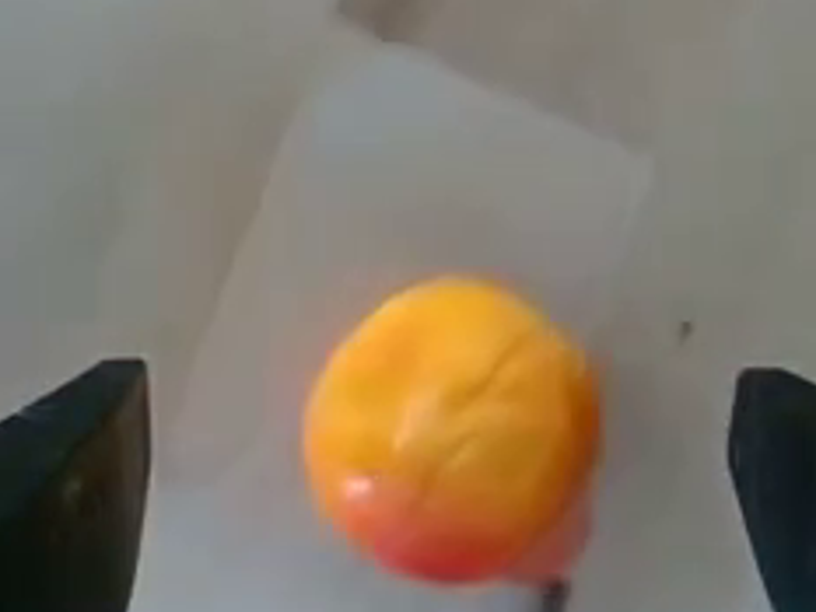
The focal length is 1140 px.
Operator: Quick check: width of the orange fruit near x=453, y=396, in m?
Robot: 0.030
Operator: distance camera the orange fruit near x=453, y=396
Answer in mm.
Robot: 114
